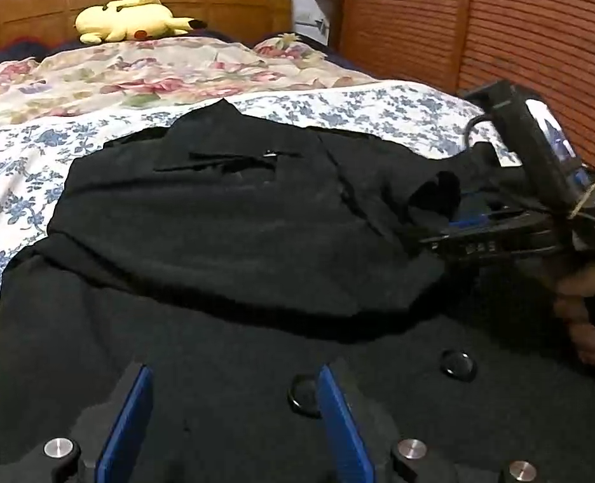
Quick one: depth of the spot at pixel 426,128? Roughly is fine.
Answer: ~0.64 meters.
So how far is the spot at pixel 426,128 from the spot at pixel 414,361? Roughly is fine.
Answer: ~0.53 meters.
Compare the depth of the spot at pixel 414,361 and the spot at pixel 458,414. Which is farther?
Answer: The spot at pixel 414,361.
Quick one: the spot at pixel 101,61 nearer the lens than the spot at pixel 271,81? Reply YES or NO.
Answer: NO.
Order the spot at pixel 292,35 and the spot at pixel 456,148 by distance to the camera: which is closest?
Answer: The spot at pixel 456,148.
